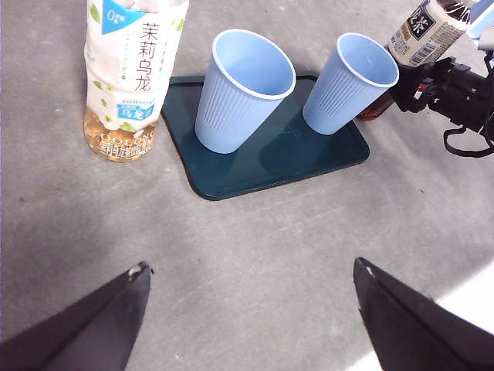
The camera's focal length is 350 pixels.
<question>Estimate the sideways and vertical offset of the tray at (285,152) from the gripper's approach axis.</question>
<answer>right: 4.0 centimeters, down: 4.2 centimeters</answer>
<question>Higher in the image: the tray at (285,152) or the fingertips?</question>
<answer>the tray at (285,152)</answer>
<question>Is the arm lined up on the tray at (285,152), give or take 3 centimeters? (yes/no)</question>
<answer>no</answer>
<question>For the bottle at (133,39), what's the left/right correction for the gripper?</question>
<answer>left: 7.7 centimeters</answer>
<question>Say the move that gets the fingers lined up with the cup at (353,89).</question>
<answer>right: 11.2 centimeters, up: 3.5 centimeters</answer>
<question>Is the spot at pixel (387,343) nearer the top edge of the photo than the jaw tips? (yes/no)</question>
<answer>no</answer>
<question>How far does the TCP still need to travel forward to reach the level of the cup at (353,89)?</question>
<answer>30.3 centimeters</answer>
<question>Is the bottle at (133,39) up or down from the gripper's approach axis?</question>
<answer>up</answer>
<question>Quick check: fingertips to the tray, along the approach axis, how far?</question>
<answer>31.5 centimeters</answer>
